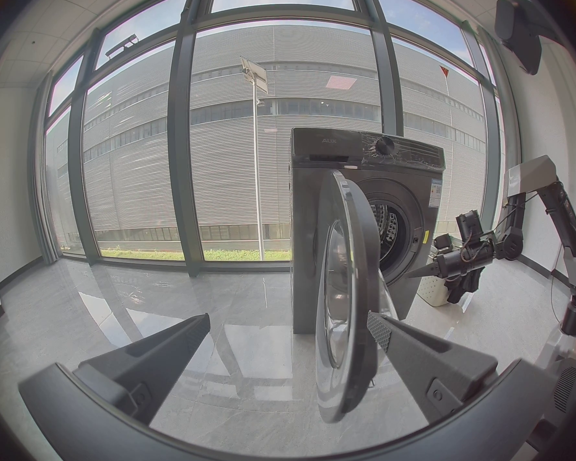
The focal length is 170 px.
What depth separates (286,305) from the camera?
0.893 metres

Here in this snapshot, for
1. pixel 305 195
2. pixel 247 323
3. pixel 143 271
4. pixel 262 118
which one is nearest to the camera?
pixel 305 195

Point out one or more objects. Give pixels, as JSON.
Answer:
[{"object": "open door", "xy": [344, 294]}]

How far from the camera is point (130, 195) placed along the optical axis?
1075mm

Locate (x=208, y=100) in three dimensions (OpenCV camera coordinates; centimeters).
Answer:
(-54.7, -90.5, 91.5)

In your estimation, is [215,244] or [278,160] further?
[215,244]

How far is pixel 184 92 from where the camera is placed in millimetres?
833

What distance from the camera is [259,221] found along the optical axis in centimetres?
118.2

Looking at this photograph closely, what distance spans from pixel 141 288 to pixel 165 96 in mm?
1432

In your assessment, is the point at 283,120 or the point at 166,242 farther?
the point at 166,242

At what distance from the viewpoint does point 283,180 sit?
43.30 inches

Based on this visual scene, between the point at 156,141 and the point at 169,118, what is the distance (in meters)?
0.281

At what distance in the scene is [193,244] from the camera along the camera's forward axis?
1137 millimetres

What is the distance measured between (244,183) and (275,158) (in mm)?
270

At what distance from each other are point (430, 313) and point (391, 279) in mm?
475

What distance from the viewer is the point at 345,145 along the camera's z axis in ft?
1.469

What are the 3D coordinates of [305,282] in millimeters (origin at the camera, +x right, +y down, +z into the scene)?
(63, 187, 590)

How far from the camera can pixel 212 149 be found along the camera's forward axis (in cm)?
102.6
